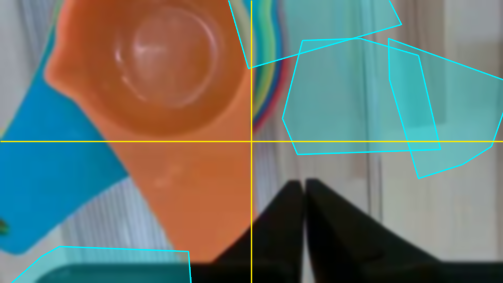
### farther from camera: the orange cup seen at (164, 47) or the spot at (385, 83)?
spot at (385, 83)

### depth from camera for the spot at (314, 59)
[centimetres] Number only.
18.0

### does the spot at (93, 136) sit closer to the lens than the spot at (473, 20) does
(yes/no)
Yes

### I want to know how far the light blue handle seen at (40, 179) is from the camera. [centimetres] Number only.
11.5

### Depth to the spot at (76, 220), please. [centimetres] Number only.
19.3

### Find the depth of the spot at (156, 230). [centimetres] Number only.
19.5

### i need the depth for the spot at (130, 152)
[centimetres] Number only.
10.5

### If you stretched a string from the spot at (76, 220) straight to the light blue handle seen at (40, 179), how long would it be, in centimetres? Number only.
8.8

